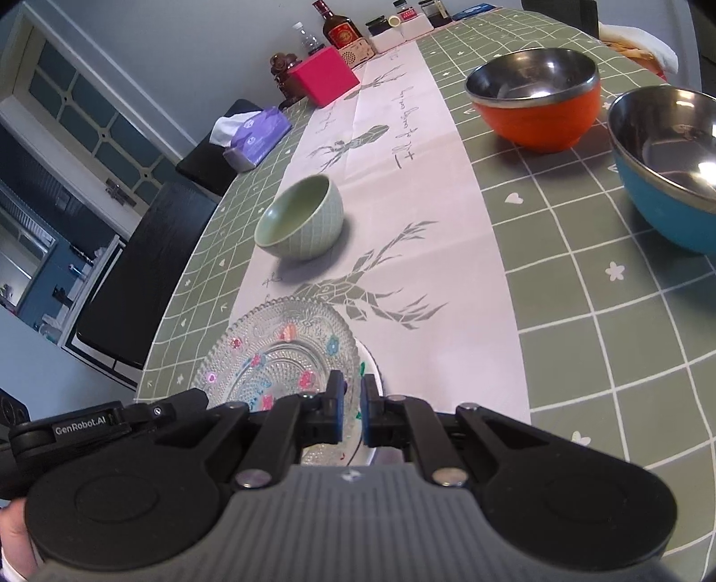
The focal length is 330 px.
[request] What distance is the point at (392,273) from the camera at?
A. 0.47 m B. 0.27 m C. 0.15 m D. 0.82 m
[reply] B
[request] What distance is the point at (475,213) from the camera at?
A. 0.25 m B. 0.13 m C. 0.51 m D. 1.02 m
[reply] A
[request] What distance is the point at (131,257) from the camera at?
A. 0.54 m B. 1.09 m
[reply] A
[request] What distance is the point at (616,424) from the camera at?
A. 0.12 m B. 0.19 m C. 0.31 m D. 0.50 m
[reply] A
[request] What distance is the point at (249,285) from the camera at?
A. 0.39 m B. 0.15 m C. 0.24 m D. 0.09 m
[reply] A
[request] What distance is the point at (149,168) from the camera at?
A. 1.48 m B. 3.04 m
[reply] A
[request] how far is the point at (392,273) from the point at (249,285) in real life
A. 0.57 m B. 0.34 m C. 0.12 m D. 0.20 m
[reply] D
